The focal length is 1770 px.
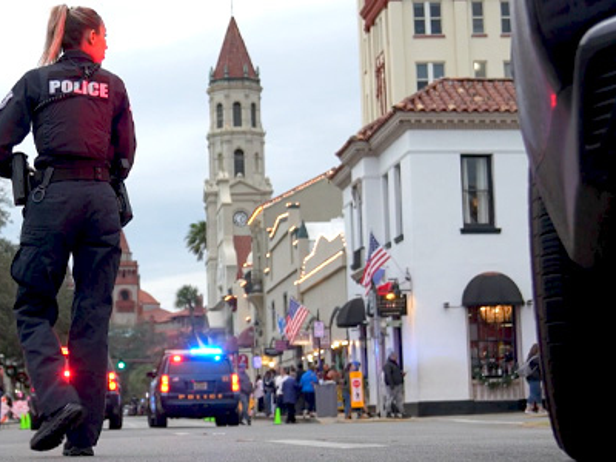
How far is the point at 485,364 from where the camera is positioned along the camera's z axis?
3992cm

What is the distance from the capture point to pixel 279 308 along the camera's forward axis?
7344cm

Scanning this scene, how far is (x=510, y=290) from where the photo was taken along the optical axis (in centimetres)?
3917

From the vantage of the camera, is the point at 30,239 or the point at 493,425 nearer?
the point at 30,239

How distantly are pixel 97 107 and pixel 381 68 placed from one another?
53386mm

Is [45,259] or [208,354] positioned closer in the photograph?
[45,259]

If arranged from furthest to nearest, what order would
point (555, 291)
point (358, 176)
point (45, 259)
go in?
point (358, 176), point (45, 259), point (555, 291)

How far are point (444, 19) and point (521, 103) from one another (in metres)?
55.5

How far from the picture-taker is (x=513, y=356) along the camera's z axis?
1575 inches

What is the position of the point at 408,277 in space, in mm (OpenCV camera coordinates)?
(2267, 1060, 40228)

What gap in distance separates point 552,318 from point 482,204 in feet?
118

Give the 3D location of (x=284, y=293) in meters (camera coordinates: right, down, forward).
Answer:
(-0.96, 2.50, 71.01)

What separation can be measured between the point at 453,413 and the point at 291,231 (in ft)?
91.0

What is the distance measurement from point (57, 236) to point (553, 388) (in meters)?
2.90

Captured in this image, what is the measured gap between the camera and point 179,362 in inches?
1341

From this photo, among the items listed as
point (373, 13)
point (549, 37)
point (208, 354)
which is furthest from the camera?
point (373, 13)

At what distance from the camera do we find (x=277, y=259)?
72556 millimetres

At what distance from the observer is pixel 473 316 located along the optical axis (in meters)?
40.2

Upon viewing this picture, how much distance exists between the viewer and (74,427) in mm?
6892

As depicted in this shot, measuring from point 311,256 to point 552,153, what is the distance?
55436 mm

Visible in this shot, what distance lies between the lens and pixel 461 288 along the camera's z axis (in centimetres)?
3997

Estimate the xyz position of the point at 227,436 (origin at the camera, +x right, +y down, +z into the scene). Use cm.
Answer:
(-61, 155, 1336)
